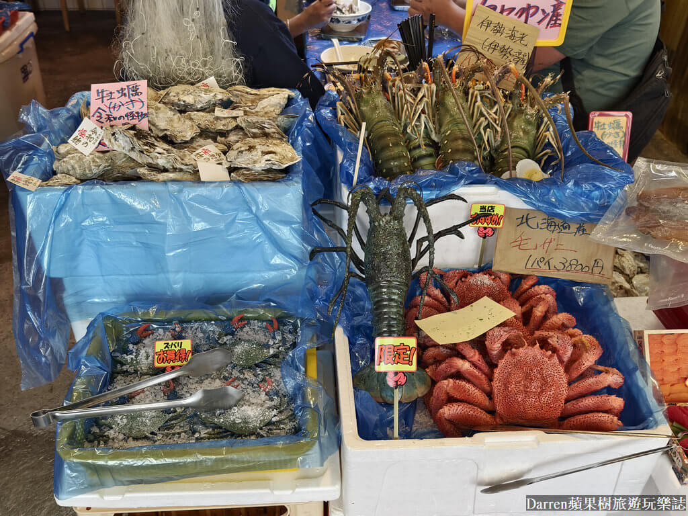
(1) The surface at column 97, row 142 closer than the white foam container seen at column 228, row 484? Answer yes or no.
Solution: no
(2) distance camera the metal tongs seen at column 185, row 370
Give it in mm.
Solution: ~1158 mm
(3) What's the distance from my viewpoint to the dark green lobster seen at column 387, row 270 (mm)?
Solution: ~1209 mm
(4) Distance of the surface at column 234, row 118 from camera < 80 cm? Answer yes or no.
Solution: no
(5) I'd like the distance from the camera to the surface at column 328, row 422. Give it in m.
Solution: ~1.146 m
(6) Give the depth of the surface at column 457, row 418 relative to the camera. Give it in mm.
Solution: ~1118 mm
